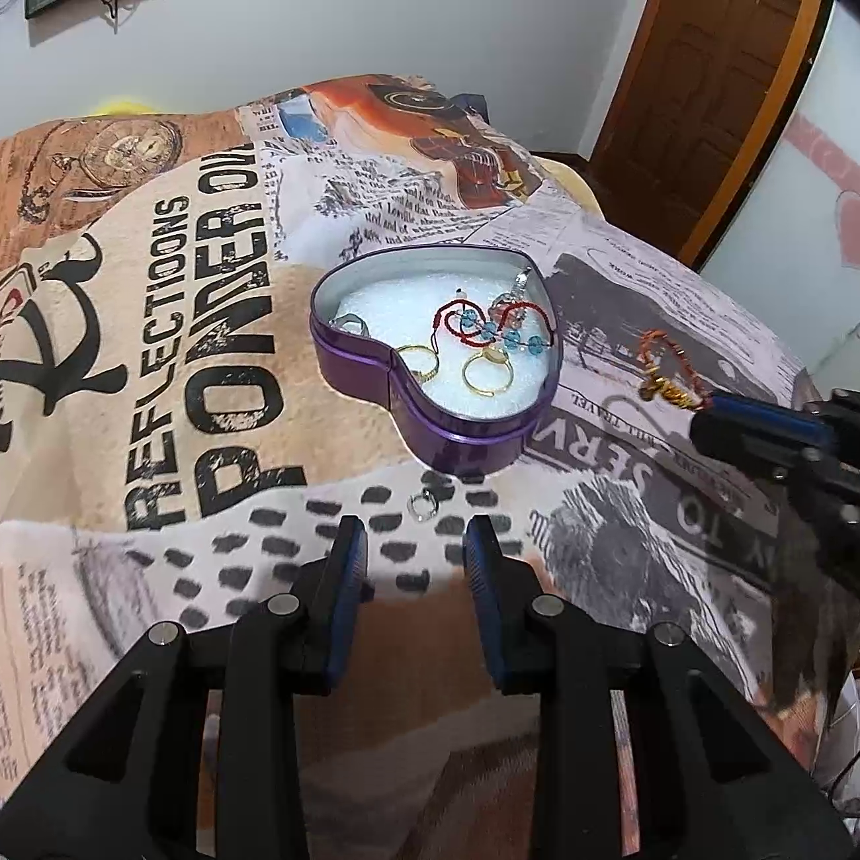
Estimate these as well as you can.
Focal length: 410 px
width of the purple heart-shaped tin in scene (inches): 3.6
